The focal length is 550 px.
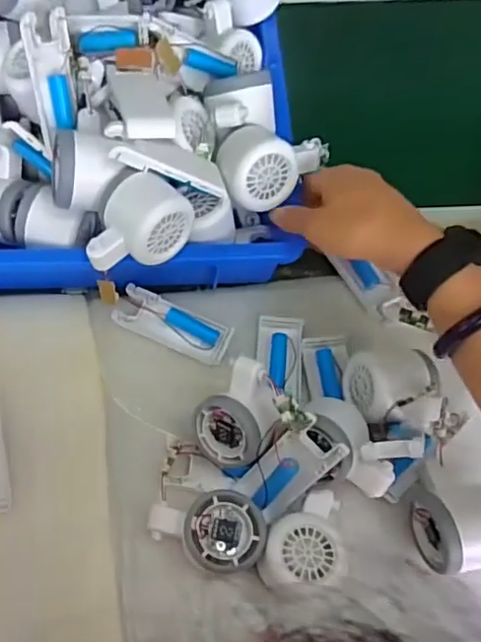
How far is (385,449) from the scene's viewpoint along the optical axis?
397 millimetres

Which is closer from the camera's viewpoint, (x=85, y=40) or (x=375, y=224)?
(x=375, y=224)

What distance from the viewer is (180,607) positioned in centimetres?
40.0

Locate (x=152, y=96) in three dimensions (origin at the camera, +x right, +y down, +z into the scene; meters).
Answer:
(-0.075, -0.180, 0.467)

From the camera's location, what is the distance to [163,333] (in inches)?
19.40

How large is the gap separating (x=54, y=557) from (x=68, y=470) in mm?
68

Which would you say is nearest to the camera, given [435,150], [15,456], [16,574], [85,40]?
[16,574]

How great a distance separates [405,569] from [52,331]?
345 millimetres

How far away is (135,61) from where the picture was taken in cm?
48.2

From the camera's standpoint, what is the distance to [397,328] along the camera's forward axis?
0.508m

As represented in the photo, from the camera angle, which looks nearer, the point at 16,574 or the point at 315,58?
the point at 16,574

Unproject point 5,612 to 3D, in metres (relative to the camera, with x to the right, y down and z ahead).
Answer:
(-0.171, 0.214, 0.365)

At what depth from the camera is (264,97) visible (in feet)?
1.663

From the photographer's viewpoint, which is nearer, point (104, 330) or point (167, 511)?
point (167, 511)

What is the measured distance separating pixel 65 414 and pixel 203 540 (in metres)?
0.157

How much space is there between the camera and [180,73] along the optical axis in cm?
51.3

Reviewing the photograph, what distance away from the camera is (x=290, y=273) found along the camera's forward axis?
54.5 cm

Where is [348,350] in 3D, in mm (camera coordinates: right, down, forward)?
(91, 29, 510)

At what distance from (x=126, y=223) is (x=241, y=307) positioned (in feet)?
0.490

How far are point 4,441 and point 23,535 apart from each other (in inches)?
3.04

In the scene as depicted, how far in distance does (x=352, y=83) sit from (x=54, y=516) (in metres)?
1.079

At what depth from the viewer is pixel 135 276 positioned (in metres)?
0.499

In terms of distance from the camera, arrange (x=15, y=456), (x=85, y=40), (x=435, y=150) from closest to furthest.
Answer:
1. (x=15, y=456)
2. (x=85, y=40)
3. (x=435, y=150)
